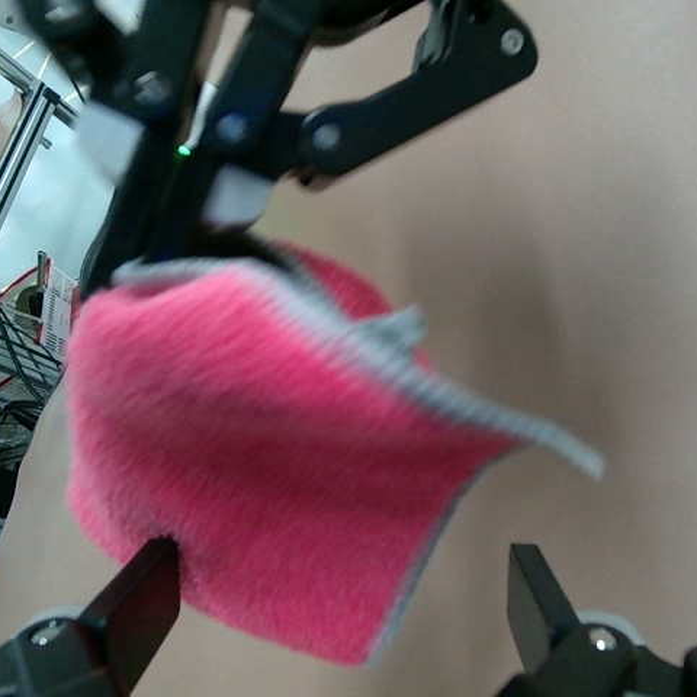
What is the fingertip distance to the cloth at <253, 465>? About 4.5 centimeters.
